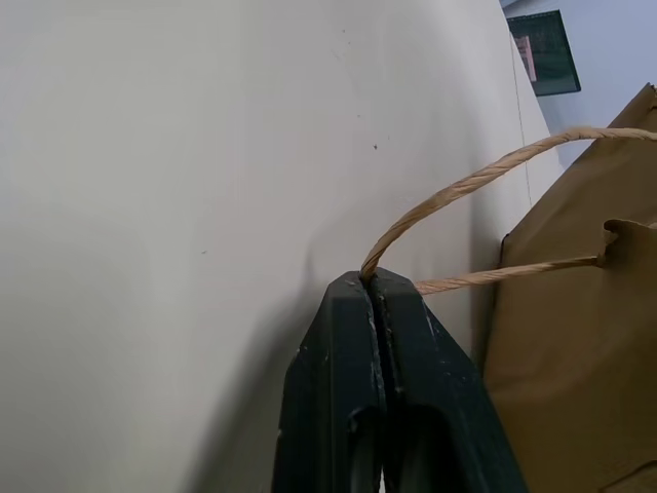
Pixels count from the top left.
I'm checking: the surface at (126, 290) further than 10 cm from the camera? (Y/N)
N
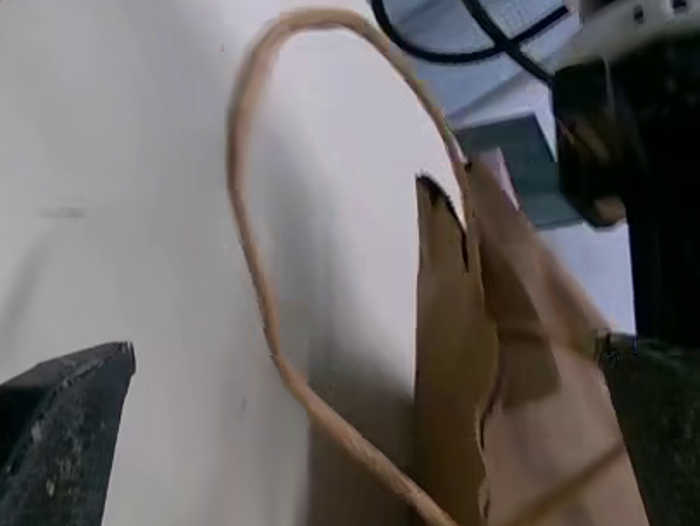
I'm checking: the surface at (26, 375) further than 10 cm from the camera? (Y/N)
N
